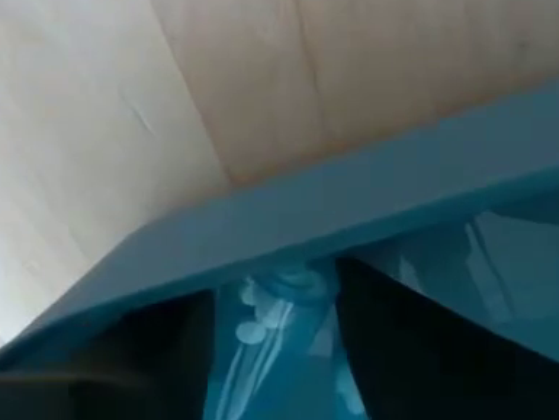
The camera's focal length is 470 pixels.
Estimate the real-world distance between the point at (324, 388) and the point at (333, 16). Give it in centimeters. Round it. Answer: About 9 cm.
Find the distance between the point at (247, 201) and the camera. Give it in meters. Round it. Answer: About 0.09 m.
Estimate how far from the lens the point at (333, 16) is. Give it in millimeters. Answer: About 90 mm.
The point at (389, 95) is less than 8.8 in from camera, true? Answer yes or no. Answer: Yes.
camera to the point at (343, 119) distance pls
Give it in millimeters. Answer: About 99 mm.
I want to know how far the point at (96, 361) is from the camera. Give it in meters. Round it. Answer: About 0.06 m.
